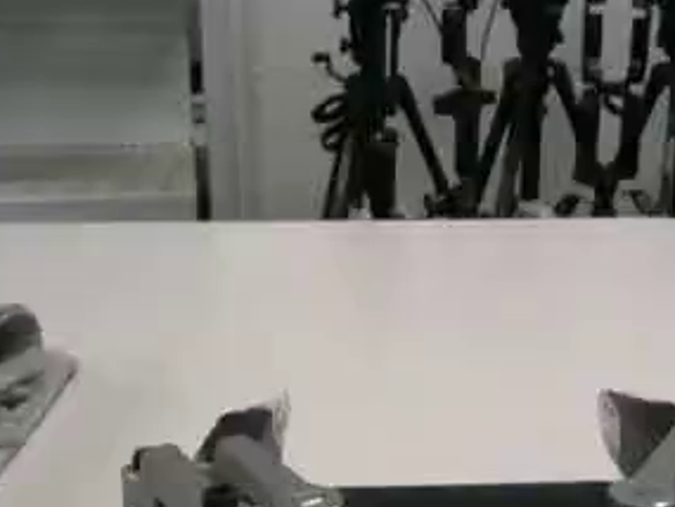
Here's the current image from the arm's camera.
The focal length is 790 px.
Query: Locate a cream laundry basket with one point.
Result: This image doesn't seem to have a cream laundry basket in it.
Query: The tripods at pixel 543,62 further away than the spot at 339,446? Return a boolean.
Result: True
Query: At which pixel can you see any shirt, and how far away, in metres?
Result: I can't see the shirt here.
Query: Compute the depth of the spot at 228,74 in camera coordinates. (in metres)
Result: It's roughly 1.427 m from the lens.
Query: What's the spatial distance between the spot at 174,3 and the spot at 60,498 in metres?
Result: ~1.190 m
